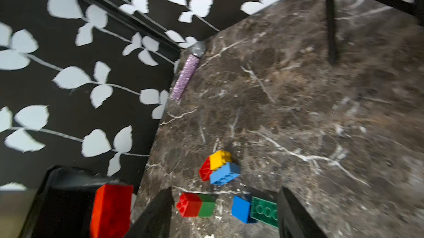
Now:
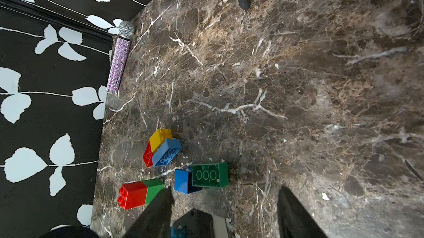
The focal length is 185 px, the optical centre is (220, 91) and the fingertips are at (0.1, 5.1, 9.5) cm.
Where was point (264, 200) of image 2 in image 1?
out of view
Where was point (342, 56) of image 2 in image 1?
out of view
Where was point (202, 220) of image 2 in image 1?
out of view
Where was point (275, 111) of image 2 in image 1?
[355, 174]
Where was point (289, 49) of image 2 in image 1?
[380, 117]
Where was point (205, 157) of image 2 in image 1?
[265, 193]
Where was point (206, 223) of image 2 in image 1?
out of view
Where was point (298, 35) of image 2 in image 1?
[393, 107]
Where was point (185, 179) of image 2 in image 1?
[246, 209]
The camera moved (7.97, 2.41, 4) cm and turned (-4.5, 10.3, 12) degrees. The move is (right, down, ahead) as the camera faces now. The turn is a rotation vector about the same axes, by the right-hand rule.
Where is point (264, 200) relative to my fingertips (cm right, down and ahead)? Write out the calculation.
Match in image 1: out of view, so can't triangulate
Estimated depth ≈ 24.6 cm
Right of the camera ≈ 5.8 cm
Down from the camera ≈ 13.6 cm
From the fingertips = (right, down, depth) − fingertips = (5.8, 13.6, 24.6) − (0.1, 5.1, 9.5) = (5.7, 8.5, 15.1) cm
Would closing now pinch that exact spot? no
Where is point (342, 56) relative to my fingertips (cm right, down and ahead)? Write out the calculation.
Match in image 1: out of view, so can't triangulate
Estimated depth ≈ 21.1 cm
Right of the camera ≈ 13.9 cm
Down from the camera ≈ -3.7 cm
From the fingertips = (right, down, depth) − fingertips = (13.9, -3.7, 21.1) − (0.1, 5.1, 9.5) = (13.8, -8.8, 11.6) cm
Would closing now pinch that exact spot? no
